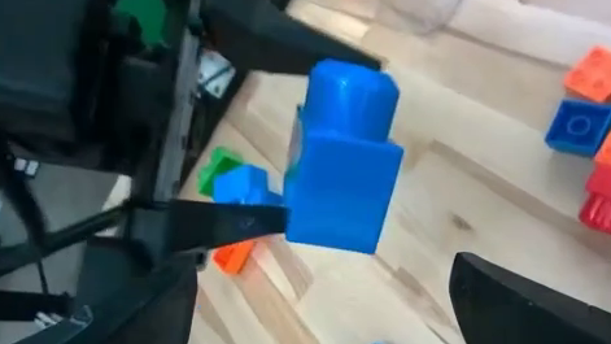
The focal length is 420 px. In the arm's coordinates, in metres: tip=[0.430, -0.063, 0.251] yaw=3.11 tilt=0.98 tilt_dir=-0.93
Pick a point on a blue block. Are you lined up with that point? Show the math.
Blue block: at (344, 159)
Going straight down, the gripper lands at: (564, 323)
Error right in the picture ≈ -0.004 m
Error up in the picture ≈ 0.039 m
Picture right, in the arm's axes = (cos(yaw), sin(yaw)) = (cos(3.11), sin(3.11)) = (-1.000, 0.032)
Picture up, in the arm's axes = (-sin(yaw), cos(yaw)) = (-0.032, -1.000)
Move = error right * picture right + error up * picture up = -0.004 * (-1.000, 0.032) + 0.039 * (-0.032, -1.000) = (0.003, -0.039) m
Goal = tip + move = (0.430, -0.063) + (0.003, -0.039) = (0.433, -0.102) m
Length of the move = sqrt(0.003^2 + (-0.039)^2) = 0.039 m
Lined up (within 0.02 m)? 0.039 >= 0.02, so no
